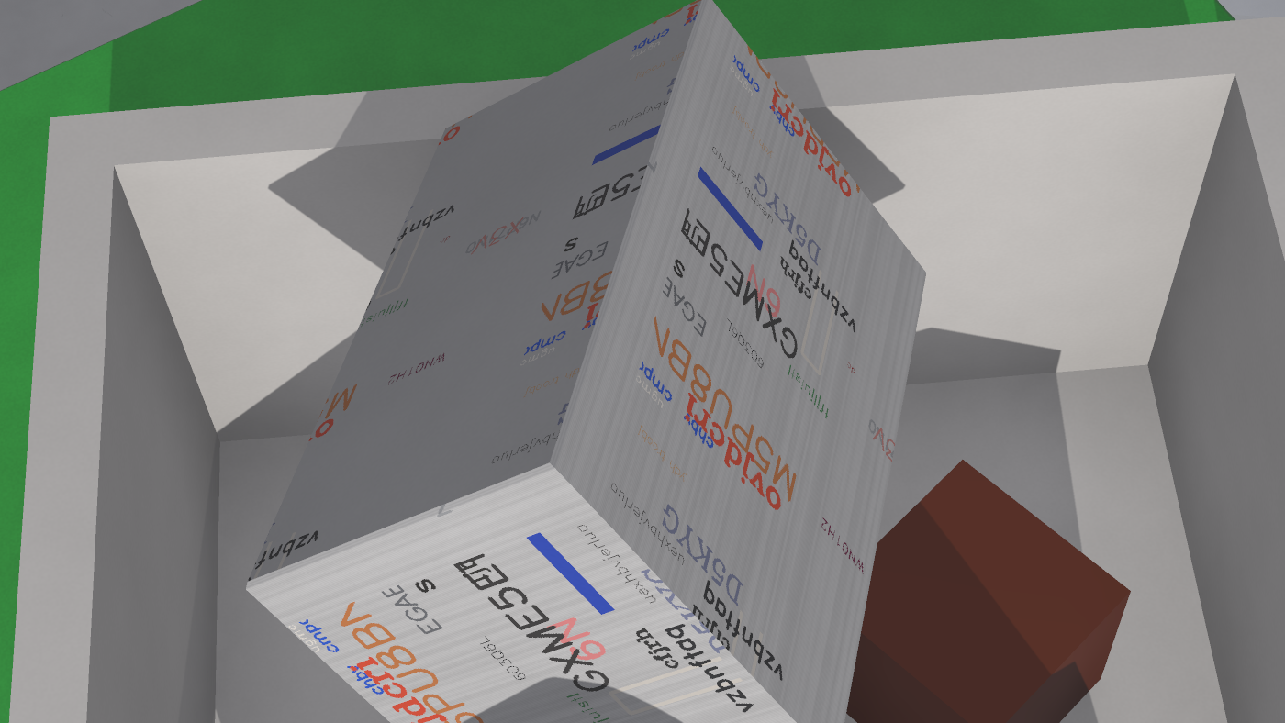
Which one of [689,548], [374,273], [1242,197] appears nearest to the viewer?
[689,548]

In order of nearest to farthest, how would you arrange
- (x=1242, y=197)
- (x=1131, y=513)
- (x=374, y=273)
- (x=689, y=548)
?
1. (x=689, y=548)
2. (x=1242, y=197)
3. (x=374, y=273)
4. (x=1131, y=513)

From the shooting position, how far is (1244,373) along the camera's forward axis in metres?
0.493

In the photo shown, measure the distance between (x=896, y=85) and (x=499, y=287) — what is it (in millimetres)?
116

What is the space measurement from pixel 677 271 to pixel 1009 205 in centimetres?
13.9

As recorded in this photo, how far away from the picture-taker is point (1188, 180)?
1.684 feet

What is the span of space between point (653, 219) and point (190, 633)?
178 mm

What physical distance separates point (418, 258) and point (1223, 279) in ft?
0.589

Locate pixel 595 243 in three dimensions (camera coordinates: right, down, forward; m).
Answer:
(-0.008, -0.020, 0.398)

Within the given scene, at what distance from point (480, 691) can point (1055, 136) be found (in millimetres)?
184

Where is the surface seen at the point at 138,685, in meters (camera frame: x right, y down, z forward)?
(-0.100, 0.064, 0.460)

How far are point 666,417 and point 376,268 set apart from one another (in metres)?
0.152

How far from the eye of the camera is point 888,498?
0.564 meters

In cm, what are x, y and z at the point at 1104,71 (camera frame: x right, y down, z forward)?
(9.6, -6.0, 48.3)

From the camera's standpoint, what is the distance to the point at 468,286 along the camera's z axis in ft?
1.370

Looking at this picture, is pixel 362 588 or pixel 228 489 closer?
pixel 362 588

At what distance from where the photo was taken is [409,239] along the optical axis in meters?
0.450

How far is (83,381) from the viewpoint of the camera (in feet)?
1.482

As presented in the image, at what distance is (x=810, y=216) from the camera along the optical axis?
0.447 metres

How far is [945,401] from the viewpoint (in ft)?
1.896

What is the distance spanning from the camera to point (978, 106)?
48.4 cm

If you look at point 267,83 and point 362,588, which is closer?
point 362,588
